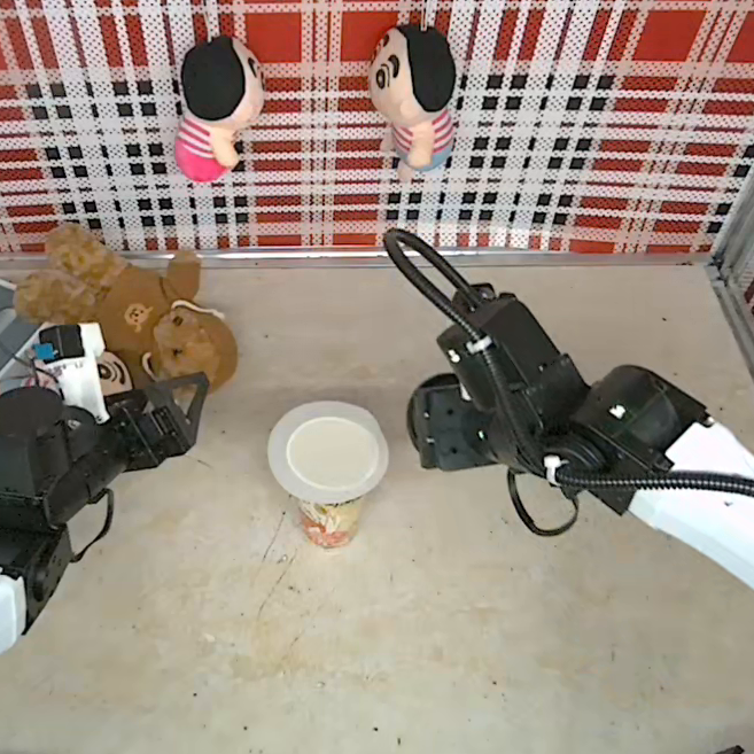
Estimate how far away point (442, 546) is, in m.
0.954
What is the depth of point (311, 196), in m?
1.231
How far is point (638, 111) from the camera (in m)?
1.106
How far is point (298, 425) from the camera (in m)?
0.854
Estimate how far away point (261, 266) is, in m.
1.258
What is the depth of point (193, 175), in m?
1.035
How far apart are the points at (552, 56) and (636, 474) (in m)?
0.705
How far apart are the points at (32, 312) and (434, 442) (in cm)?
58.3
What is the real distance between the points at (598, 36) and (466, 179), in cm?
26.5
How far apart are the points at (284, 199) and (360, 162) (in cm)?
13.2
